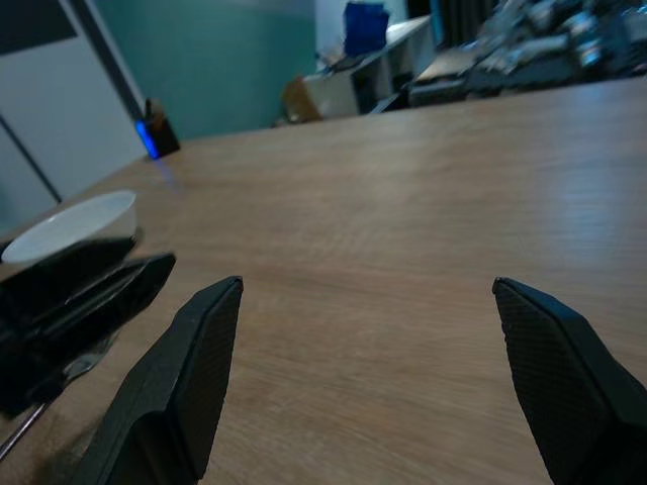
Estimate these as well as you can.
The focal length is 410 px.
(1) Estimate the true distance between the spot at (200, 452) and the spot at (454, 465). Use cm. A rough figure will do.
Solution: 16 cm.
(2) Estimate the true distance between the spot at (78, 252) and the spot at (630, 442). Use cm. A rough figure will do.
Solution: 28 cm.
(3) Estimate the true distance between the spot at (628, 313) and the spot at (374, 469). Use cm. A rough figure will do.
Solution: 17 cm.
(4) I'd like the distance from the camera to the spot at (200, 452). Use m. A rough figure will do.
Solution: 0.08 m.
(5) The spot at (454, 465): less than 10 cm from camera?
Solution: No.
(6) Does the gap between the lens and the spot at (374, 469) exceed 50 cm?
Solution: No.
